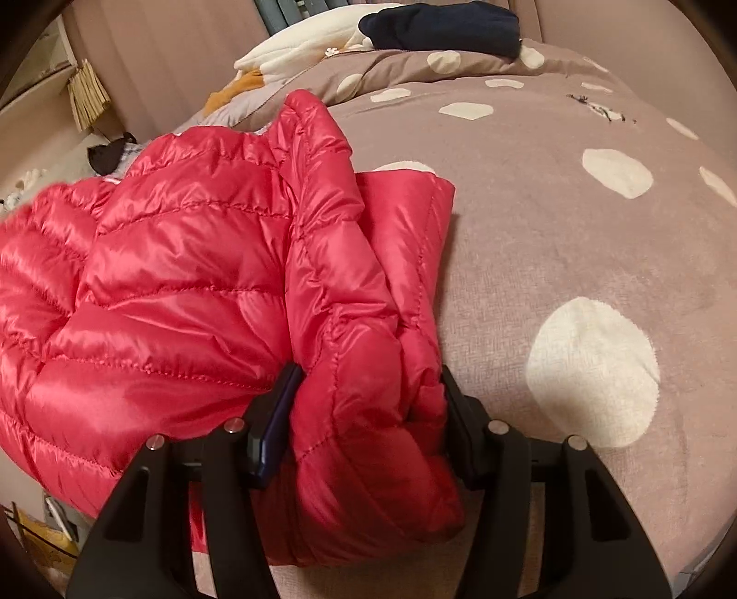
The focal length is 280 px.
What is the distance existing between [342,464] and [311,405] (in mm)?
22

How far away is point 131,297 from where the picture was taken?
4.61 inches

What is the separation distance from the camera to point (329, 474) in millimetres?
67

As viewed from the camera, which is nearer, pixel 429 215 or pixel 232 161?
pixel 429 215

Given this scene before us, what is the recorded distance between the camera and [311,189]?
0.12 meters

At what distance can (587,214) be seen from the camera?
127mm

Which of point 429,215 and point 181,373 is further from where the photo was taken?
point 429,215

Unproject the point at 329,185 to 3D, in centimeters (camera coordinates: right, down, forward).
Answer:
(-1.8, -5.3, 12.0)

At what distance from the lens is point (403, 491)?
2.58 inches

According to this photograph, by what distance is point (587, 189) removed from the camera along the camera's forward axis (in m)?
0.14

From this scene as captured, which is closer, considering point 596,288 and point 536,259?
point 596,288

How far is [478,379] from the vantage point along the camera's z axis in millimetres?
104

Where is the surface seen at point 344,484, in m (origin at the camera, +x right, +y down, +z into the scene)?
(-0.007, 0.049, 0.065)

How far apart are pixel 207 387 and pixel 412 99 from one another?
40.4 centimetres

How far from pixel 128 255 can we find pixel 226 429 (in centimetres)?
12.7

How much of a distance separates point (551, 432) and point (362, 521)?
0.255ft

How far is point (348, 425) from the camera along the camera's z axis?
73 millimetres

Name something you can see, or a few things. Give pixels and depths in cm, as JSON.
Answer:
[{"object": "bed", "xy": [529, 240], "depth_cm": 13.2}]
